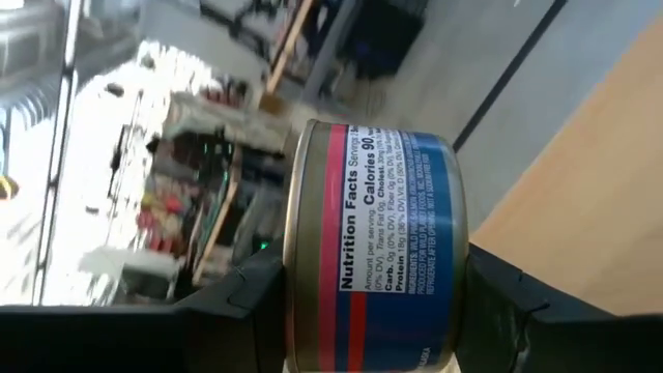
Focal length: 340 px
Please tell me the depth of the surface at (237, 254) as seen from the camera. 325.3 cm
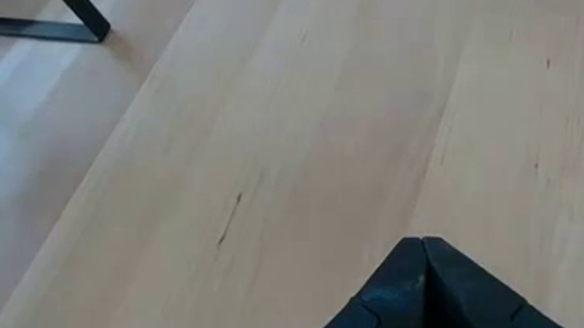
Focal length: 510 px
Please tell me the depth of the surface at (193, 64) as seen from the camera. 24.4 cm
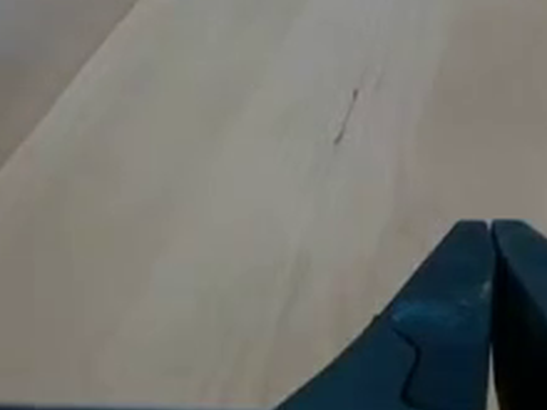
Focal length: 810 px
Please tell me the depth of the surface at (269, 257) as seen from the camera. 18.7 cm
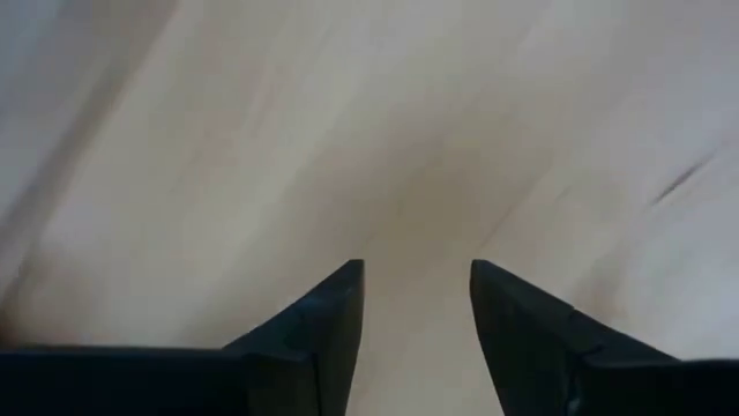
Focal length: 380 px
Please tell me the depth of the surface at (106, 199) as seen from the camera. 19.6 cm
